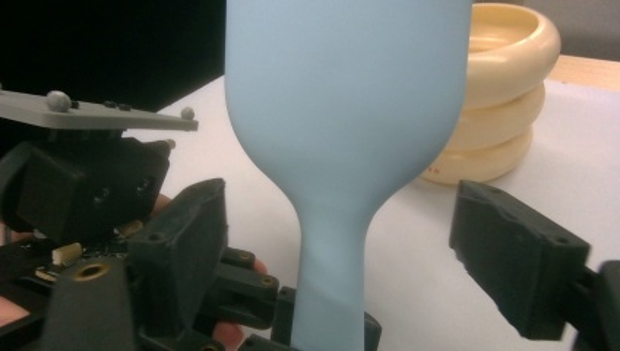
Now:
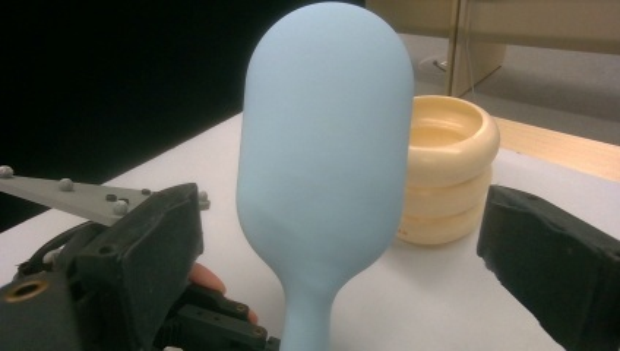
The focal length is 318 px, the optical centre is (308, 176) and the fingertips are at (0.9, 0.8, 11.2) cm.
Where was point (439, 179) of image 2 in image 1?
[482, 96]
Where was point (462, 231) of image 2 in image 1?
[505, 166]
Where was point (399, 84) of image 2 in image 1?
out of view
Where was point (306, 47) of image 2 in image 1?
out of view
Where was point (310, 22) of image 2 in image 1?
out of view
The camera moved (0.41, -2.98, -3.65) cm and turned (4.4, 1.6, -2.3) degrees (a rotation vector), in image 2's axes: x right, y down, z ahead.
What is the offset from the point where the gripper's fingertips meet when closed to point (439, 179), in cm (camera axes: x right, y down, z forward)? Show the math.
Same point in image 1: (482, 96)
Lens distortion: small
Without the rotation = (482, 96) rotated by (-4.4, -1.6, 2.3) degrees = (471, 129)
Shift in y = 129 - 179 = -50 px
Pixels from centre = 129 - 176 = -47 px
Depth = (focal length * move down - pixels from centre * move ahead) / shift = (318 * (-2.98) - (-47) * (-3.65)) / (-50) = (-947.64 - 171.55) / (-50) = -1119.19 / (-50) = 22.4 cm
Right of the camera = (x - centre x) * depth / focal length = (439 - 308) * 22.4 / 318 = 9.2 cm
Down from the camera = (y - centre y) * depth / focal length = (179 - 176) * 22.4 / 318 = 0.2 cm
From the fingertips = (right, down, depth) - fingertips = (9.2, 0.2, 22.4) - (0.9, 0.8, 11.2) = (8.3, -0.6, 11.2) cm
Would the fingertips close on that exact spot? no
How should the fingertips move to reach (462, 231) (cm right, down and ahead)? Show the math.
Same point in image 1: (505, 166)
Lens distortion: small
Without the rotation = (505, 166) rotated by (-4.4, -1.6, 2.3) degrees = (493, 198)
Shift in y = 198 - 231 = -33 px
Pixels from centre = 198 - 176 = 22 px
Depth = (focal length * move down - pixels from centre * move ahead) / shift = (318 * (-2.98) - 22 * (-3.65)) / (-33) = (-947.64 - (-80.3)) / (-33) = -867.34 / (-33) = 26.3 cm
Right of the camera = (x - centre x) * depth / focal length = (462 - 308) * 26.3 / 318 = 12.7 cm
Down from the camera = (y - centre y) * depth / focal length = (231 - 176) * 26.3 / 318 = 4.5 cm
From the fingertips = (right, down, depth) - fingertips = (12.7, 4.5, 26.3) - (0.9, 0.8, 11.2) = (11.8, 3.7, 15.1) cm
Would the fingertips close on that exact spot? no
